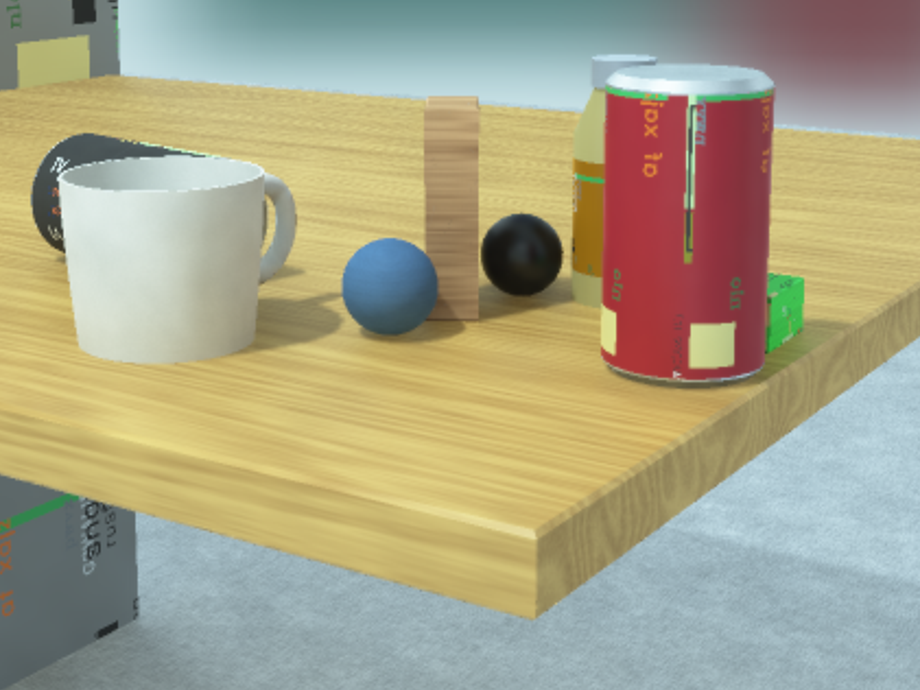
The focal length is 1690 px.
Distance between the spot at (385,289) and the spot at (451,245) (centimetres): 5
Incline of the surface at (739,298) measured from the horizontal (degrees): 90
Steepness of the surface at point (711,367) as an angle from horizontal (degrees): 90
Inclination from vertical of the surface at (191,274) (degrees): 5
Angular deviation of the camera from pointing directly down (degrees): 74
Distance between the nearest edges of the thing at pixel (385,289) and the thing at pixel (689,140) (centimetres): 8
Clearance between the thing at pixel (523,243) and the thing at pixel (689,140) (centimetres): 8
